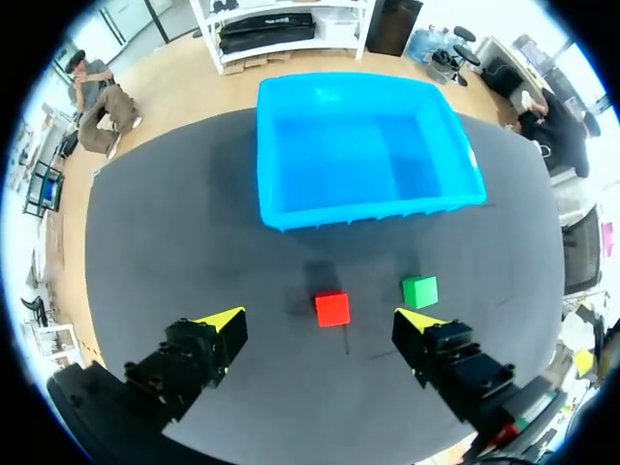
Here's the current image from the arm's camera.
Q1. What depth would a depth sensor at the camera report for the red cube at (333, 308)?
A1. Approx. 0.181m.

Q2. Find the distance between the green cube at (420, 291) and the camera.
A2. Approx. 0.187m.

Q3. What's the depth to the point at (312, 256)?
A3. Approx. 0.216m.

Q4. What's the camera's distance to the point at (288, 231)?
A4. Approx. 0.218m.

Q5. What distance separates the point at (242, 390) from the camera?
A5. Approx. 0.185m.

